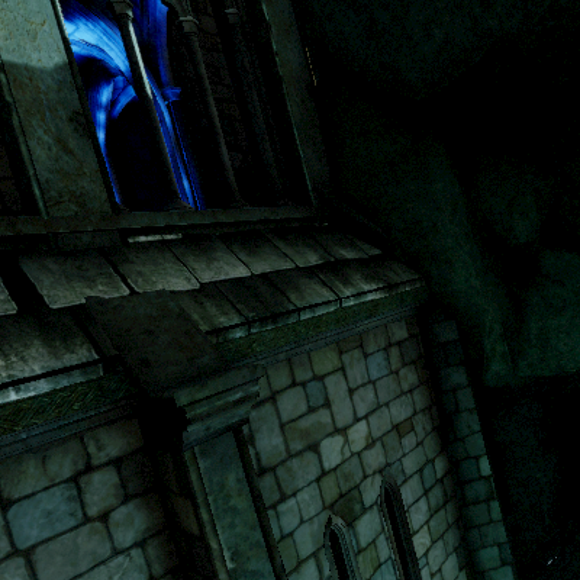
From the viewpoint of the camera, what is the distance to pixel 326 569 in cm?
443

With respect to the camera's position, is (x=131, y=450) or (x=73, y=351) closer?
(x=73, y=351)

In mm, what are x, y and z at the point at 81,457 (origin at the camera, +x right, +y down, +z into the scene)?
(-1456, 1213, 3349)

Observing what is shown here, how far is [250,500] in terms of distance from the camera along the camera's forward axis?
3.47m

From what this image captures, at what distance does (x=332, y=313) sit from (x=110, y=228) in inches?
89.0

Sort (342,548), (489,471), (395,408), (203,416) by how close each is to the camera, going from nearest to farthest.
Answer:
1. (203,416)
2. (342,548)
3. (395,408)
4. (489,471)

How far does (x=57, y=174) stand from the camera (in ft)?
14.1

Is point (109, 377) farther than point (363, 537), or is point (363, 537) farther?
point (363, 537)

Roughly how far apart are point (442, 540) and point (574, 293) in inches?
147

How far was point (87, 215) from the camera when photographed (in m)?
4.37

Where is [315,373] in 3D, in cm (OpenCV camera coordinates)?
(29, 92, 488)

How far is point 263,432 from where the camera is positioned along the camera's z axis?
4323 millimetres

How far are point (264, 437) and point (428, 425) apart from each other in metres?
2.73

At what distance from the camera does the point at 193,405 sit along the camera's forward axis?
9.95 feet

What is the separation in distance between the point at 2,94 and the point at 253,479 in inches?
146

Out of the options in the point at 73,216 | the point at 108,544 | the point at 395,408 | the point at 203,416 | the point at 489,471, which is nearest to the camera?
the point at 203,416

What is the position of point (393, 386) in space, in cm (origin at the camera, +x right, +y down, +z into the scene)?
(133, 125, 567)

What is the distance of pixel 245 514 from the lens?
3.42 metres

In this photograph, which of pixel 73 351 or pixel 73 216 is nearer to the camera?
pixel 73 351

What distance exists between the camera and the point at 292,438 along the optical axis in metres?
4.52

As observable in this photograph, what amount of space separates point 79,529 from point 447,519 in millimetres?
4708

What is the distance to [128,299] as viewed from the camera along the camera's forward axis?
3.94 metres

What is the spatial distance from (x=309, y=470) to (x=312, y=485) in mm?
154
